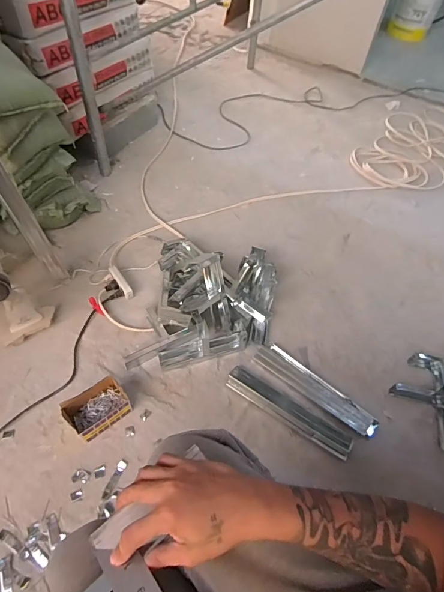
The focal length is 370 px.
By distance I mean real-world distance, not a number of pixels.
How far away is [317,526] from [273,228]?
1054 mm

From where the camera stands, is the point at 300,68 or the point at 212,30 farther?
the point at 212,30

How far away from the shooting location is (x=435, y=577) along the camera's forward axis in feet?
1.18

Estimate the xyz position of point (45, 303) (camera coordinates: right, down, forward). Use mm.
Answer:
(-498, 21, 1044)

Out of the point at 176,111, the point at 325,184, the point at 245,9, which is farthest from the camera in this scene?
the point at 245,9

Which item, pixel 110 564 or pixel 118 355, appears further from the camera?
pixel 118 355

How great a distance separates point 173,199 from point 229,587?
3.852 ft

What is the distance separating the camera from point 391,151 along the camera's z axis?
1625mm

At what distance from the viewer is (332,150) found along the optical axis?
5.334 feet

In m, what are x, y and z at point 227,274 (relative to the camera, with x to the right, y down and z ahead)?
(0.016, -0.066, 1.144)

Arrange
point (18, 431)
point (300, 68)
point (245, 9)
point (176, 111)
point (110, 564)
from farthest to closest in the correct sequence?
point (245, 9), point (300, 68), point (176, 111), point (18, 431), point (110, 564)

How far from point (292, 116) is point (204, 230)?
0.89 meters

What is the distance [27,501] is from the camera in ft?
2.58

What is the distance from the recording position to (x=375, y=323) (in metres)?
1.12

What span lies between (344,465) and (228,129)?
55.56 inches

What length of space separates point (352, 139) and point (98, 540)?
1766mm

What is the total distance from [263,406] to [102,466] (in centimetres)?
40.1

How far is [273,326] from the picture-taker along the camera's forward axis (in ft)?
3.49

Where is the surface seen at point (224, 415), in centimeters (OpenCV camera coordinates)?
(0.5, 29.8, 92.2)

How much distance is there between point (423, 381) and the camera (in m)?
1.01

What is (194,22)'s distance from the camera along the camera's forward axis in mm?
2342

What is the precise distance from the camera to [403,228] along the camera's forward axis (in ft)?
4.46

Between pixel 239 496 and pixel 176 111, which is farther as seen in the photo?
pixel 176 111
